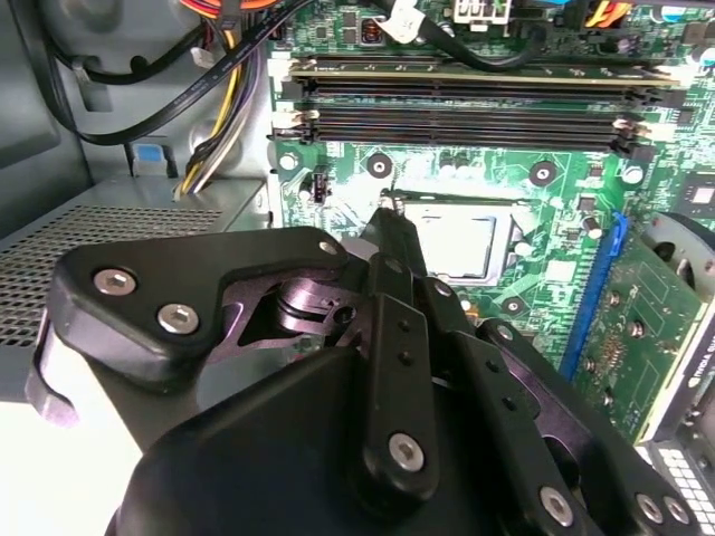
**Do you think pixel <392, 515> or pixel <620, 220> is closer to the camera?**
Pixel <392, 515>.

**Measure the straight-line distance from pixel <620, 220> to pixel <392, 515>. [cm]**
18.2 centimetres.

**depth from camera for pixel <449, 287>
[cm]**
13.2 centimetres.

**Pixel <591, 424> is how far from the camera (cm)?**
9.6 centimetres.

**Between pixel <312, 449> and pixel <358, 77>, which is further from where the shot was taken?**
Pixel <358, 77>.

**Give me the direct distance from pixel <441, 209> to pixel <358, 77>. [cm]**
7.1 centimetres.

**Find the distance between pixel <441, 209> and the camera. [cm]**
21.1 centimetres.

